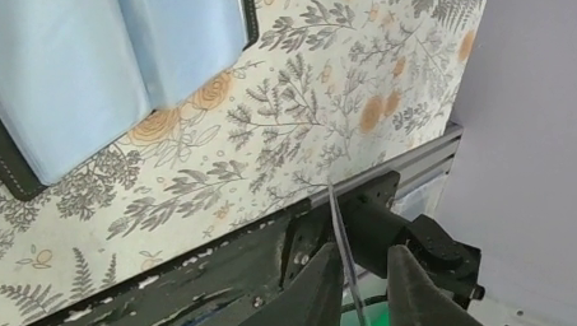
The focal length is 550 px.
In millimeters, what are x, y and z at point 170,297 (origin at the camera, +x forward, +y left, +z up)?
(374, 76, -89)

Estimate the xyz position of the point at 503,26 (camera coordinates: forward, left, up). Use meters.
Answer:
(0.694, -0.285, 0.182)

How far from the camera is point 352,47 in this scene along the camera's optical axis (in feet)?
1.436

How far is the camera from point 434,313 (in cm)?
8.7

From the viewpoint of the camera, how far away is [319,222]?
497 mm

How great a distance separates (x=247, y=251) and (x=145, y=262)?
0.325 feet

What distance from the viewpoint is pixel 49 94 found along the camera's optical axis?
0.240m

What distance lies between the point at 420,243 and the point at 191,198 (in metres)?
0.216

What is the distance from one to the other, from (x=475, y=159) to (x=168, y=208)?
0.544m

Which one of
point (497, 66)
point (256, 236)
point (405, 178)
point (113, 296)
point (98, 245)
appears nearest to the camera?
point (98, 245)

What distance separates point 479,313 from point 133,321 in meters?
0.269

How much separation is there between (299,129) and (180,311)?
0.514 feet

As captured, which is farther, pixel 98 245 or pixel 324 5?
pixel 324 5

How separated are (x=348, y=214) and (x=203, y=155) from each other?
218 millimetres

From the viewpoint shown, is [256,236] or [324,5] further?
[256,236]

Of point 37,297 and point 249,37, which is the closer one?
point 37,297

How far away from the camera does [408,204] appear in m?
0.695

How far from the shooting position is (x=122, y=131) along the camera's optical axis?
0.280m

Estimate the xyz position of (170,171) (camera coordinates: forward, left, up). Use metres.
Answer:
(0.330, 0.067, -0.005)

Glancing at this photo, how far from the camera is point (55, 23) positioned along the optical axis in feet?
0.752

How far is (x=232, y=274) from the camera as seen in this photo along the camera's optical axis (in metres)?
0.425

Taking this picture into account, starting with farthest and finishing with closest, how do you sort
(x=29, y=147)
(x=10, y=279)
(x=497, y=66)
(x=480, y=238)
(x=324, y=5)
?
1. (x=480, y=238)
2. (x=497, y=66)
3. (x=324, y=5)
4. (x=10, y=279)
5. (x=29, y=147)

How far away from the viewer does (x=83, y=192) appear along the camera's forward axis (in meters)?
0.288
